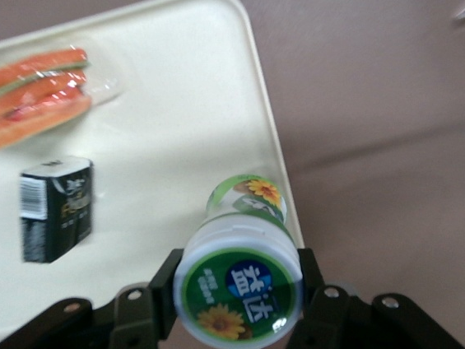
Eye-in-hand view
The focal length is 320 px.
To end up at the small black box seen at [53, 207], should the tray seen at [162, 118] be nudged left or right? left
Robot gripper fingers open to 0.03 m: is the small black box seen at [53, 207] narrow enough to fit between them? nope
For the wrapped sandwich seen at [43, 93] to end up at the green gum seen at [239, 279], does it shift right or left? right
